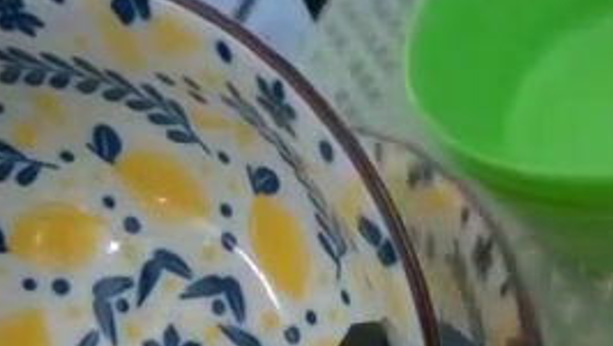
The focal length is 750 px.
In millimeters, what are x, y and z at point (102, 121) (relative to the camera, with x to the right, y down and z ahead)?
(-37, -9, 139)

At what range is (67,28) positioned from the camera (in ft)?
0.41

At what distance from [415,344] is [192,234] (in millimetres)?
68

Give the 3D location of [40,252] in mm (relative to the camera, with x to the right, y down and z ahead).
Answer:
(-54, 17, 154)

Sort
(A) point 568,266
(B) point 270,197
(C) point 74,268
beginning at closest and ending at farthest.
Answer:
(B) point 270,197, (C) point 74,268, (A) point 568,266

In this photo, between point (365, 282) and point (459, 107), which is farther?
point (459, 107)

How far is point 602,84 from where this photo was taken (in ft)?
0.69

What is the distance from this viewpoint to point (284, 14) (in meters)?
2.36

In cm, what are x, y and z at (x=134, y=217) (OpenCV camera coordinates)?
(-3.4, 0.9, 14.9)

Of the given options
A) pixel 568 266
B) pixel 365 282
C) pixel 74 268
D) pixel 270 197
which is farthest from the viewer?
pixel 568 266

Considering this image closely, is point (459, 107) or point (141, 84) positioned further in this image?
point (459, 107)

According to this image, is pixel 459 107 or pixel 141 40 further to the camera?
pixel 459 107

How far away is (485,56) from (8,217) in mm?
134

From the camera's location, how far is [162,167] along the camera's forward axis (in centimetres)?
14.2

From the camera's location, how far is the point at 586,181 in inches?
5.58

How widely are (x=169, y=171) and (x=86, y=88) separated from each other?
2.1cm

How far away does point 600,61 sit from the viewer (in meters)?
0.21

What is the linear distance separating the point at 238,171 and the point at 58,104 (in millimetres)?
36

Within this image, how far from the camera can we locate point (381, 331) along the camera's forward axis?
10.0 centimetres

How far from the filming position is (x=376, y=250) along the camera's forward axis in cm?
9.3

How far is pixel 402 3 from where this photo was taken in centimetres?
31.6

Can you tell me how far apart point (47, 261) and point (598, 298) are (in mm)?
133
